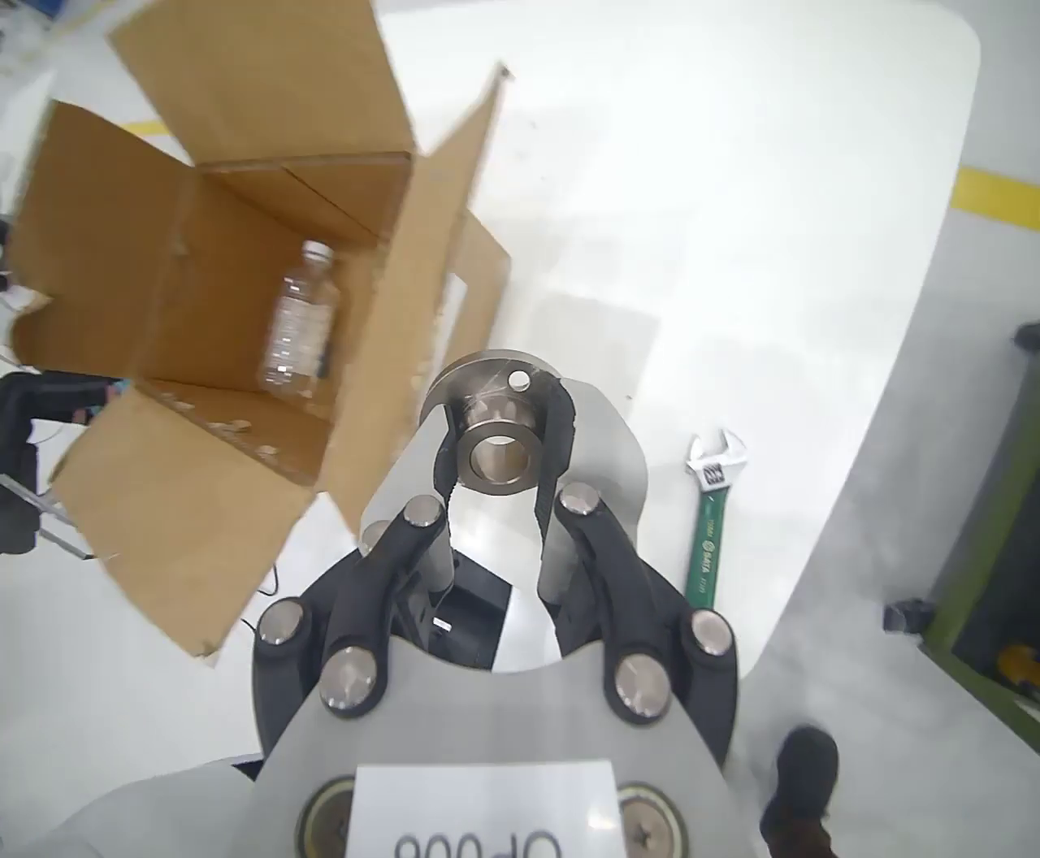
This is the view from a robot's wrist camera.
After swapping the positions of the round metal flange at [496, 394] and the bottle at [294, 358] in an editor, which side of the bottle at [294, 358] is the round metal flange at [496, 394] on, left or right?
Left.
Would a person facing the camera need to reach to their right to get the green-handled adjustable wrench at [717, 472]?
No.
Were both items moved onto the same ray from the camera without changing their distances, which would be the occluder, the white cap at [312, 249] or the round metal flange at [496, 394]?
The round metal flange.
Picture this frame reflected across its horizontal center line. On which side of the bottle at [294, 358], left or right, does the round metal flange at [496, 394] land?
Right.
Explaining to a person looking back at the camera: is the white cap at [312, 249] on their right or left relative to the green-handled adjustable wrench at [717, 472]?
Right.
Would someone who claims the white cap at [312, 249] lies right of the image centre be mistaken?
Yes.
